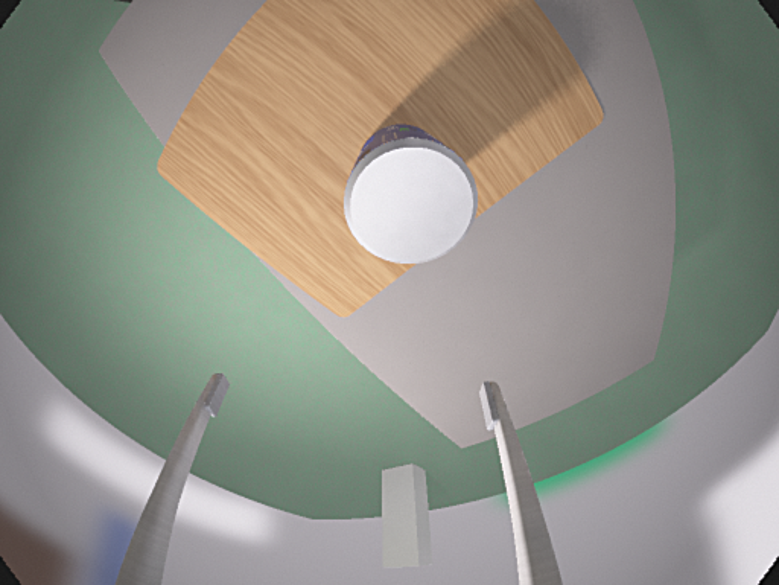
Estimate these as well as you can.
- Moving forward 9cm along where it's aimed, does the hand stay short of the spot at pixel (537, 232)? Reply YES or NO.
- YES
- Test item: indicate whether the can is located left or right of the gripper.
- right
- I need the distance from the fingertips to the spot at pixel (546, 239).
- ~28.0cm
